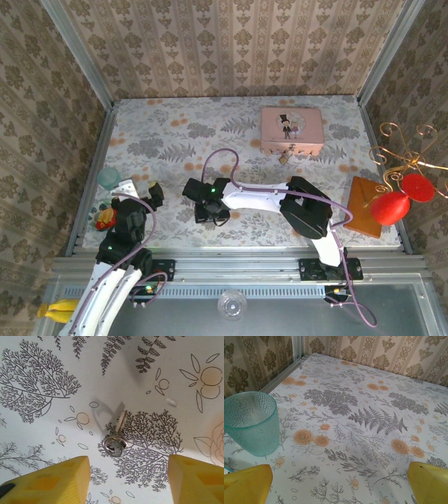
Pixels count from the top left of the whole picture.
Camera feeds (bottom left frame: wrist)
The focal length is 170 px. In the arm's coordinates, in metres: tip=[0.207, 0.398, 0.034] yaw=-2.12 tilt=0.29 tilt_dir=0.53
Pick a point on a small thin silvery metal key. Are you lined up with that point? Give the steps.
Small thin silvery metal key: at (117, 434)
Spot straight below the gripper: (136, 444)
Error right in the picture ≈ -0.012 m
Error up in the picture ≈ 0.007 m
Picture right, in the arm's axes = (cos(yaw), sin(yaw)) = (cos(-2.12), sin(-2.12)) = (-0.522, -0.853)
Picture up, in the arm's axes = (-sin(yaw), cos(yaw)) = (0.853, -0.522)
Move = error right · picture right + error up · picture up = -0.012 · (-0.522, -0.853) + 0.007 · (0.853, -0.522) = (0.012, 0.007) m
Target = tip + move = (0.207, 0.398) + (0.012, 0.007) = (0.219, 0.405) m
Distance to move = √(0.012² + 0.007²) = 0.014 m
Lined up (within 0.02 m)? 0.014 < 0.02, so yes
